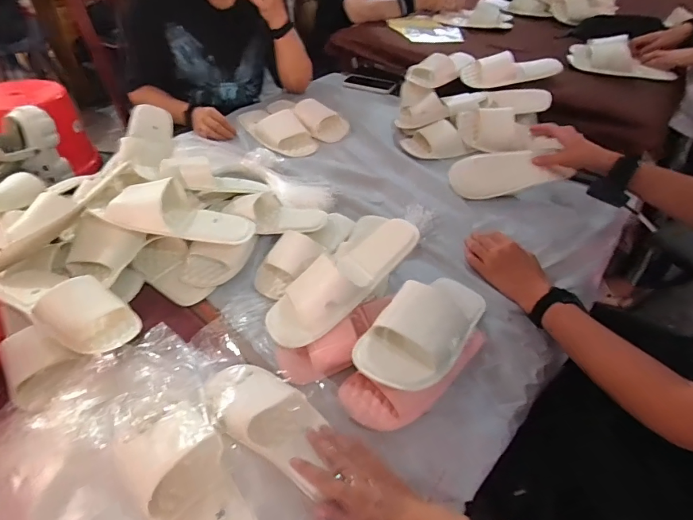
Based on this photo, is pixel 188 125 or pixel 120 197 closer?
pixel 120 197

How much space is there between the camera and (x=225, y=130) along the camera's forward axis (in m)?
0.99

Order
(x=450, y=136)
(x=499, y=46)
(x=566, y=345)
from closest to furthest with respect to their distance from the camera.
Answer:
(x=566, y=345)
(x=450, y=136)
(x=499, y=46)

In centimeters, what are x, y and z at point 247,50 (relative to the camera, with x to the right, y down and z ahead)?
(-26.8, -56.8, 109.6)

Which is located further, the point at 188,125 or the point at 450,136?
the point at 188,125

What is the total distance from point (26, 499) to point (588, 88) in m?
1.34

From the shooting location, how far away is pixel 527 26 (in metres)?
1.29

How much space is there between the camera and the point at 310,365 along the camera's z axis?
0.58m

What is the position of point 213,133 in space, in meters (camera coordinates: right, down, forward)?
(-0.324, -0.309, 0.991)

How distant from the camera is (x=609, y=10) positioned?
121.0cm

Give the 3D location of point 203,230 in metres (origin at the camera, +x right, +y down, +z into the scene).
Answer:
(-0.236, -0.050, 0.677)

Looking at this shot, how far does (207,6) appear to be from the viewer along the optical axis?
1003mm

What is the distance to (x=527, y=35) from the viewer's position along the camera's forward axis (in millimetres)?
1283

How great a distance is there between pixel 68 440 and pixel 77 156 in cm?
95.7

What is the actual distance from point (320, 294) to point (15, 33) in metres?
2.09

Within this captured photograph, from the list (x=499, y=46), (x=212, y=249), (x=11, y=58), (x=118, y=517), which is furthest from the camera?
(x=11, y=58)

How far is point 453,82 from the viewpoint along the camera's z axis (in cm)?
102.8

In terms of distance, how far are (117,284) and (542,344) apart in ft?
2.23

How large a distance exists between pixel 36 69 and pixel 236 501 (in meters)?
2.40

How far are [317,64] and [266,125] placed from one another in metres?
0.76

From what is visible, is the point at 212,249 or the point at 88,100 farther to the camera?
the point at 88,100

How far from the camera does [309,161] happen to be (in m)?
0.91

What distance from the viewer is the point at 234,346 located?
22.79 inches
